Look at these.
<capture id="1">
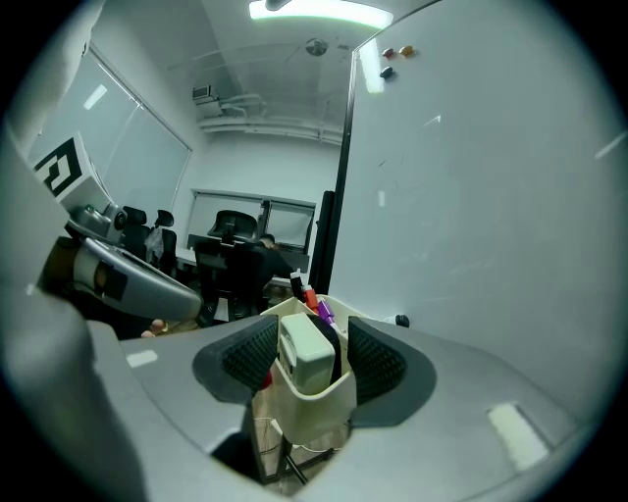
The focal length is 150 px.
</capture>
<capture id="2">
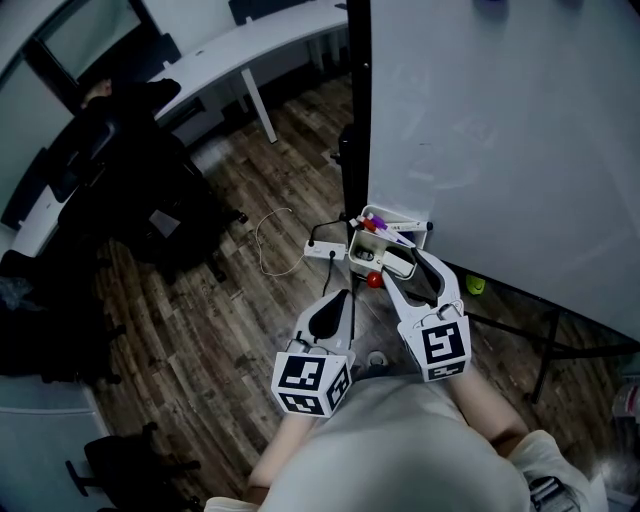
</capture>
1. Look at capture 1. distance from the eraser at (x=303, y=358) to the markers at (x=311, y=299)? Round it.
11 centimetres
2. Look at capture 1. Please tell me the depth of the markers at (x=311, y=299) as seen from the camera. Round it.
18 centimetres
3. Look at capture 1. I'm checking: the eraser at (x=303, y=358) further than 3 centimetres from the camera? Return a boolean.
True
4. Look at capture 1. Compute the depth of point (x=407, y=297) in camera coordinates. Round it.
12 centimetres
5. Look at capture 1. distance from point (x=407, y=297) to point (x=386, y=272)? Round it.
3 centimetres
